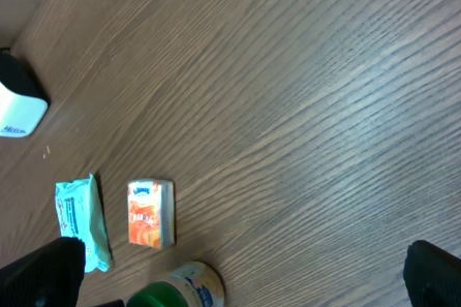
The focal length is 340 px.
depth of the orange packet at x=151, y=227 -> That's 0.382 metres.
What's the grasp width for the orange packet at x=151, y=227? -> Just about 0.055 metres.
